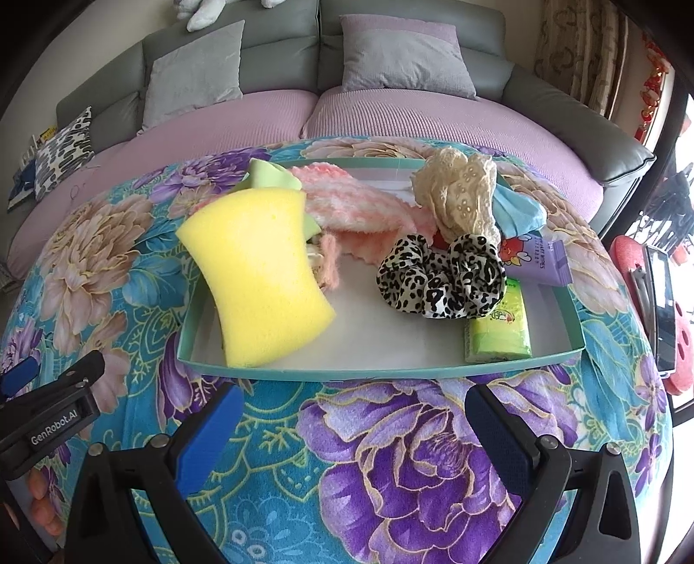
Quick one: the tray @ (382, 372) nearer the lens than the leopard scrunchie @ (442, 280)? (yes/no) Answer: Yes
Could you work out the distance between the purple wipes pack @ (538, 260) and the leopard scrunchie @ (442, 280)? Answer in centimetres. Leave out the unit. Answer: 8.9
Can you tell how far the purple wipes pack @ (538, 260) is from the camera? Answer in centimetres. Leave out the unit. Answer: 17.1
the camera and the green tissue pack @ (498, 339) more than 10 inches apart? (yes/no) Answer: No
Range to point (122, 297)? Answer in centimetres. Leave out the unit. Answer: 20.5
